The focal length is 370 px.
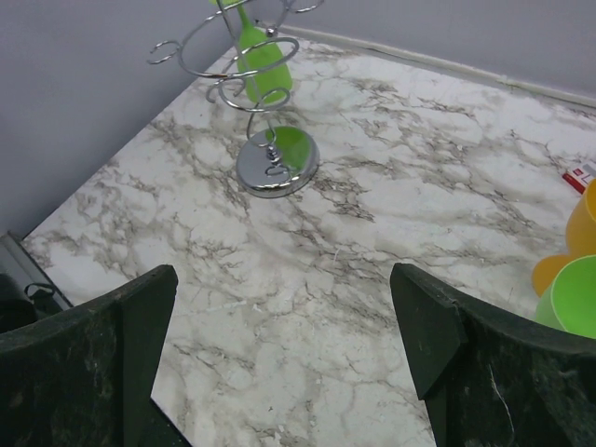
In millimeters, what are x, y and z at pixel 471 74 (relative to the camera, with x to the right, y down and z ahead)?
(307, -270, 648)

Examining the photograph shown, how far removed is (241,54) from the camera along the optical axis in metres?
0.540

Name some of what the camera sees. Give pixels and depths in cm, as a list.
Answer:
- rack (252, 55): 55.4 cm

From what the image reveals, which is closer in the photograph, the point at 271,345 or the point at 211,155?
the point at 271,345

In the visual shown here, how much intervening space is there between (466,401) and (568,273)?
0.277m

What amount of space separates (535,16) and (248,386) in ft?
2.173

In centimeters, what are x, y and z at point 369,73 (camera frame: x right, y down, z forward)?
(13.4, -29.4, 70.6)

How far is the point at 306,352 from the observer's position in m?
0.464

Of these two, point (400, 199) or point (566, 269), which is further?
point (400, 199)

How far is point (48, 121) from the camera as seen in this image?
67.6 cm

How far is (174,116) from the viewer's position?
0.777 meters

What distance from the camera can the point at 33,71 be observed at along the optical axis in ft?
2.051

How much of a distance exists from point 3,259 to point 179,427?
1.649ft

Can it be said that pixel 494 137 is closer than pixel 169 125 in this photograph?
Yes

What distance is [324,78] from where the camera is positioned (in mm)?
728

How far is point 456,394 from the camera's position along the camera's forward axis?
91 millimetres

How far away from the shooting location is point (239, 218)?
1.961ft

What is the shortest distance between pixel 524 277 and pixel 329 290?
24.4cm
